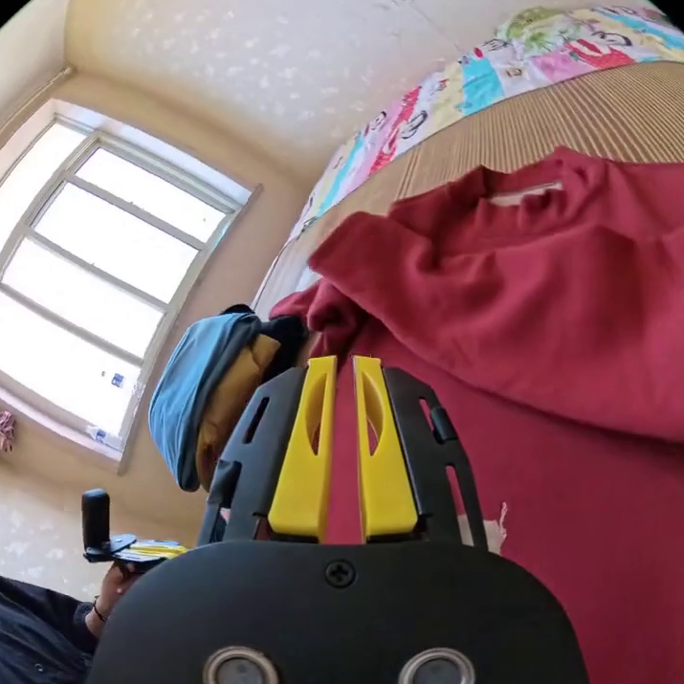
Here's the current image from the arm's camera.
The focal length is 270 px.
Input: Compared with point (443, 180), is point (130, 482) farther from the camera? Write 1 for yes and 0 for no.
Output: 1
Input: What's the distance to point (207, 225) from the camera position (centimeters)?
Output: 228
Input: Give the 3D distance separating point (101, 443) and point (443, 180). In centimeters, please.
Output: 263
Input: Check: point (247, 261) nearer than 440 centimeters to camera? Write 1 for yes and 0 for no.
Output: 1
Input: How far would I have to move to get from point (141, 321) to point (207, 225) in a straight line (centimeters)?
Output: 110
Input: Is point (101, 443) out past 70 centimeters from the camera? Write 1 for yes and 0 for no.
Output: 1
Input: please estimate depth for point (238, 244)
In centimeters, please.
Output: 215
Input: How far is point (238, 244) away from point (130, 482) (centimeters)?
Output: 220
